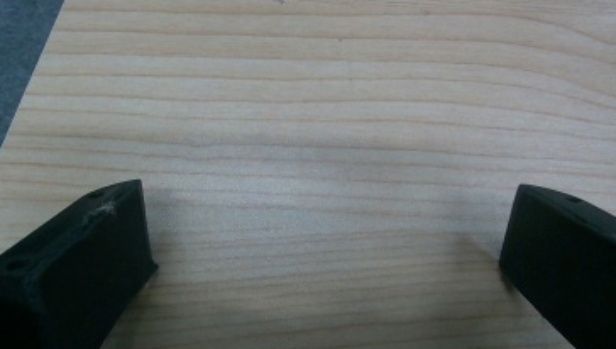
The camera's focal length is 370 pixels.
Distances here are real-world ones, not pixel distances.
| measured distance the point at (417, 7) to the point at (544, 307) | 0.114 meters |
| more remote of the point at (378, 216) and the point at (422, 92) | the point at (422, 92) |
| measured depth of the point at (168, 188) | 0.108 meters |
| camera depth of the point at (544, 307) | 0.079 meters |
| Distance (the point at (364, 251), the point at (168, 188)) | 0.060 meters |
| the point at (178, 270) z-depth | 0.098 meters |
| closer to viewer the point at (417, 7) vs the point at (364, 251) | the point at (364, 251) |
